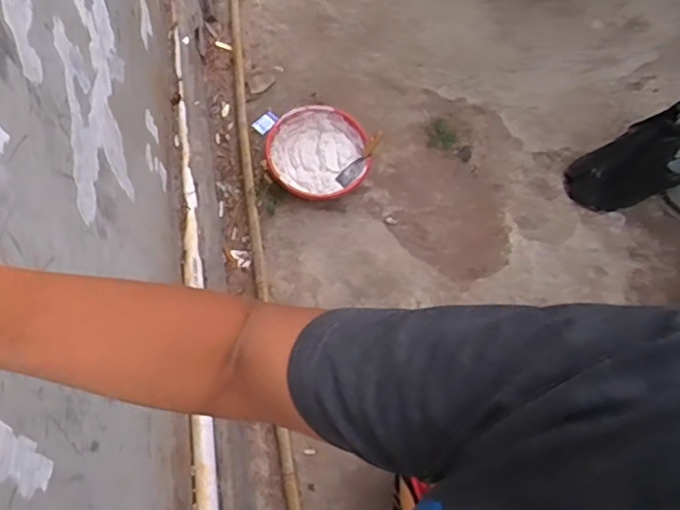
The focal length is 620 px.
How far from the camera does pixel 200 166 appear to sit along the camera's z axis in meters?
1.531

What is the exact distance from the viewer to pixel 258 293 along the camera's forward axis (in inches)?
58.97

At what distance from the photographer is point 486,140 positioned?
5.520 feet

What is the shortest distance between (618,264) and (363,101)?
79.5 centimetres

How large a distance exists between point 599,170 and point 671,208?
235 mm

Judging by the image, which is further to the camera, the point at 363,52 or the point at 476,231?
the point at 363,52

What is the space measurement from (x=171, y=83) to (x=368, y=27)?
0.600m

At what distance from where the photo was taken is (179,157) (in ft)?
4.983

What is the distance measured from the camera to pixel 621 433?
0.224m

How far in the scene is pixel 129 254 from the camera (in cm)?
95.6

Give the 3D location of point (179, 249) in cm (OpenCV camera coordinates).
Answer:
(-38.0, -1.3, 143.5)

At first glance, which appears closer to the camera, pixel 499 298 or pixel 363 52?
pixel 499 298

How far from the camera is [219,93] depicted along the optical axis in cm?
166.1

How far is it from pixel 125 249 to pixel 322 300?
24.93 inches

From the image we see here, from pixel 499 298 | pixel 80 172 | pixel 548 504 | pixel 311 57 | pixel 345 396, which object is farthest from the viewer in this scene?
pixel 311 57

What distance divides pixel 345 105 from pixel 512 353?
154.3 centimetres

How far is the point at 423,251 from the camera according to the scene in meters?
1.568

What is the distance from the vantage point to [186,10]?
5.596 ft

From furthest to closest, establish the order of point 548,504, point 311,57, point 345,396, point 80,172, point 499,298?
point 311,57
point 499,298
point 80,172
point 345,396
point 548,504

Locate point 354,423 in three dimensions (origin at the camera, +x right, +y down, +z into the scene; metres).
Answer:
(0.007, 0.082, 0.301)

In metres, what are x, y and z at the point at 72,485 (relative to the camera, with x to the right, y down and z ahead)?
(-0.289, 0.249, 0.648)

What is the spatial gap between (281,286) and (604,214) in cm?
87.2

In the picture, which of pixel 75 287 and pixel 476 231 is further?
pixel 476 231
